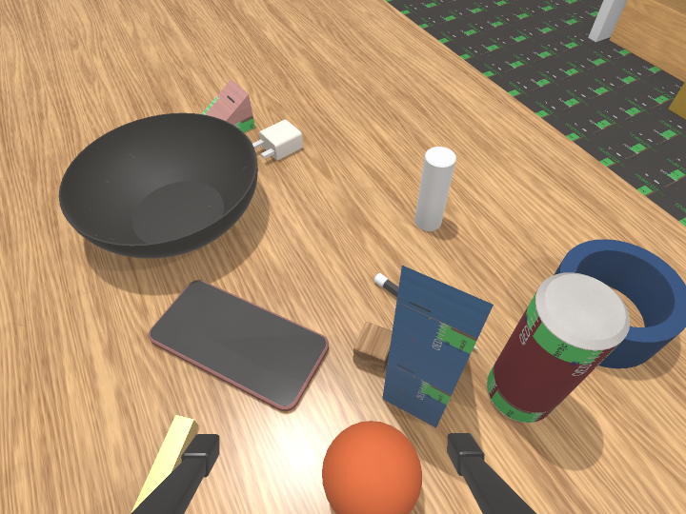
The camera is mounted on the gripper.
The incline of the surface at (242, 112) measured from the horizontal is 90 degrees.
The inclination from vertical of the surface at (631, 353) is 0 degrees.
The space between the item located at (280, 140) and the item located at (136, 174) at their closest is 35 mm.
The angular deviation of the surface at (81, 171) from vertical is 14 degrees.
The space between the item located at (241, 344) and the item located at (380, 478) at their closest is 52 mm.
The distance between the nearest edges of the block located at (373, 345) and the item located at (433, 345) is 9 mm.
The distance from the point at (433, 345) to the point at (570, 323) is 78 mm.
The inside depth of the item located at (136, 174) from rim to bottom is 59 mm.
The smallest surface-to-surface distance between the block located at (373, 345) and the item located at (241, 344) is 24 mm.
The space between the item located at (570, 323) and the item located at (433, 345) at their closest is 20 mm.
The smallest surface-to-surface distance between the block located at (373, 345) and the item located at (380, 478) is 53 mm.
